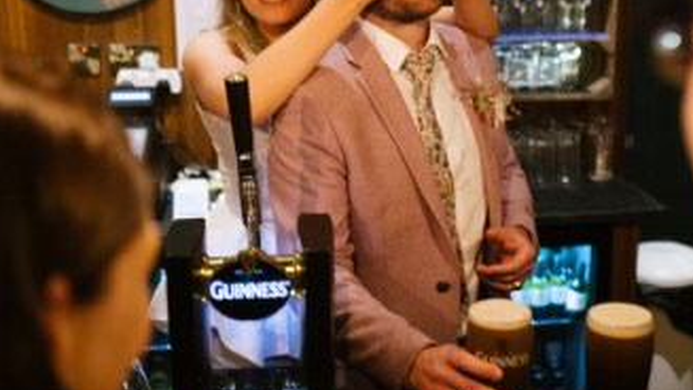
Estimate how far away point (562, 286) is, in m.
3.775
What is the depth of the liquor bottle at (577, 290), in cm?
376.6
